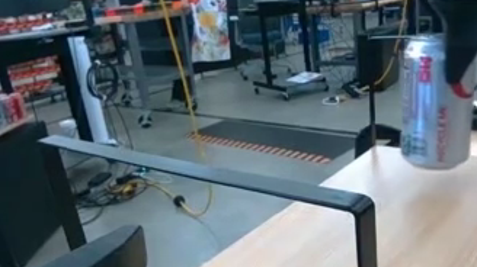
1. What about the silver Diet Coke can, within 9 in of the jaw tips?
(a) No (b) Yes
a
